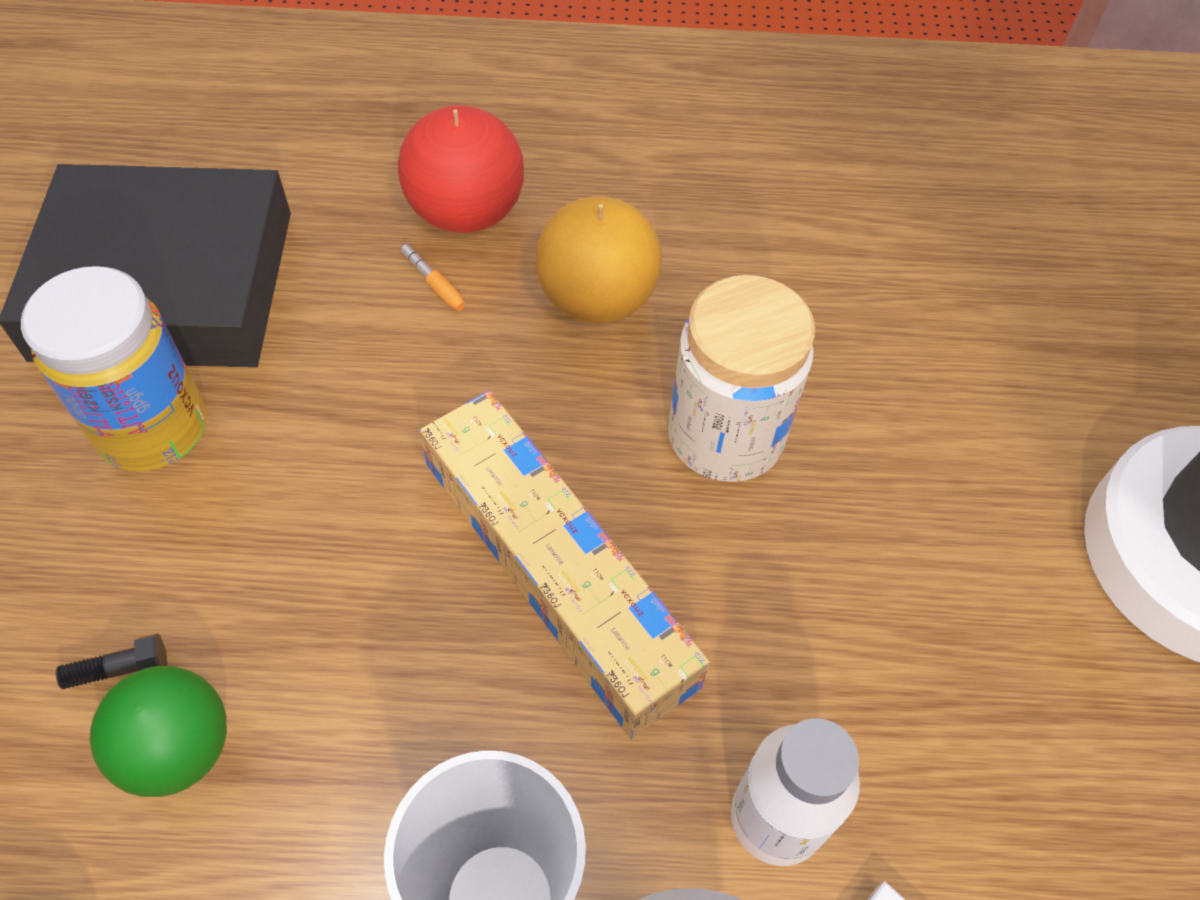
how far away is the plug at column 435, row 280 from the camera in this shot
65.1 centimetres.
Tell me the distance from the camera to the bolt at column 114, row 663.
51.6 centimetres.
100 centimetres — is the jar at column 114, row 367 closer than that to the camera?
Yes.
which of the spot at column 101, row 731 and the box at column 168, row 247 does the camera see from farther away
The box at column 168, row 247.
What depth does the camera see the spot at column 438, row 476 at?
58.3 centimetres.
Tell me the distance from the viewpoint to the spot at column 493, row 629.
54.6 centimetres.
